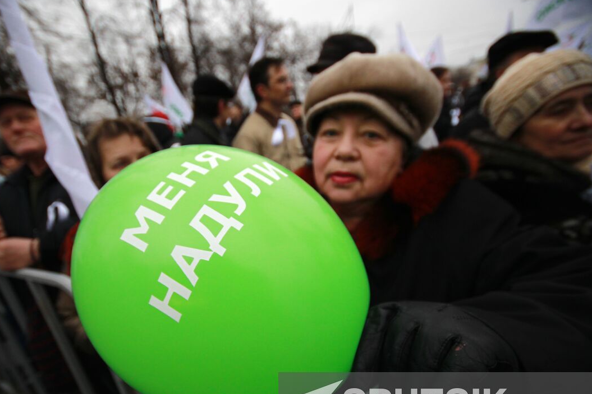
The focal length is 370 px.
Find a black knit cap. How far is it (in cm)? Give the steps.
Pixel: (518, 45)
Opposite edges: (487, 56), (553, 33)
Span in the image = √((553 - 487)² + (56 - 33)²) = 70 px
Physical span ≈ 23.2 cm
Depth = focal length · physical span / span in the image = 370 · 23.2 / 70 = 122.6 cm
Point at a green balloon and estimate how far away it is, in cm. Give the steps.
Pixel: (217, 279)
Opposite edges: (78, 235), (361, 329)
Span in the image = √((361 - 78)² + (329 - 235)²) = 298 px
Physical span ≈ 28.0 cm
Depth = focal length · physical span / span in the image = 370 · 28.0 / 298 = 34.8 cm
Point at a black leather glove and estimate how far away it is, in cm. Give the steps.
Pixel: (430, 341)
Opposite edges: (362, 334), (513, 352)
Span in the image = √((513 - 362)² + (352 - 334)²) = 152 px
Physical span ≈ 15.9 cm
Depth = focal length · physical span / span in the image = 370 · 15.9 / 152 = 38.7 cm
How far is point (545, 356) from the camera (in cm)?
38.2
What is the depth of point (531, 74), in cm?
69.7
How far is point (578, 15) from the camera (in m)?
1.190
